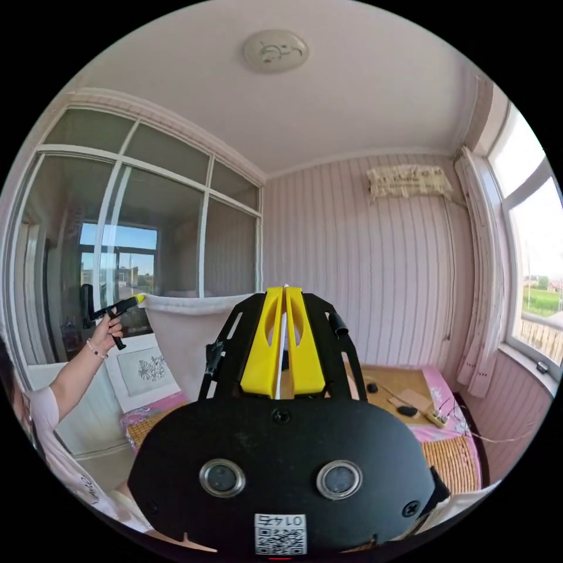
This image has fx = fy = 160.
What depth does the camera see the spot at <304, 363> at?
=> 6.7 cm
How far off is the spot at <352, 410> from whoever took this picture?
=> 4.3 cm
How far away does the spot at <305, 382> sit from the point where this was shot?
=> 6.0 cm
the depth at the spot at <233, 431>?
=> 3.9 cm
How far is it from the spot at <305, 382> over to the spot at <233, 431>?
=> 3.4 cm
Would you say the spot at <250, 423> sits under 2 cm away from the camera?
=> no
